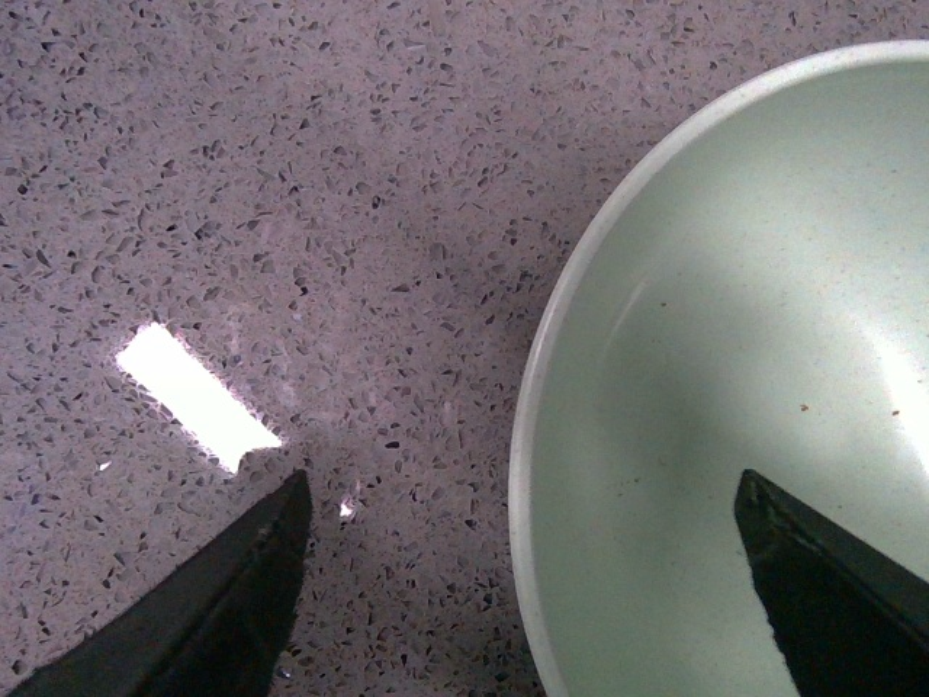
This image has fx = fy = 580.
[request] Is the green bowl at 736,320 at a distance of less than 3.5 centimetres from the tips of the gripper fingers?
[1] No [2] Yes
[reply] [1] No
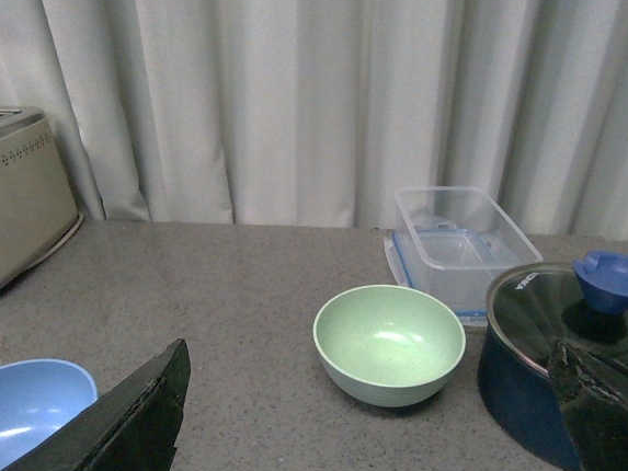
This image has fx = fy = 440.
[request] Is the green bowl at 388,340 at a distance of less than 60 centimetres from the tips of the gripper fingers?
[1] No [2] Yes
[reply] [2] Yes
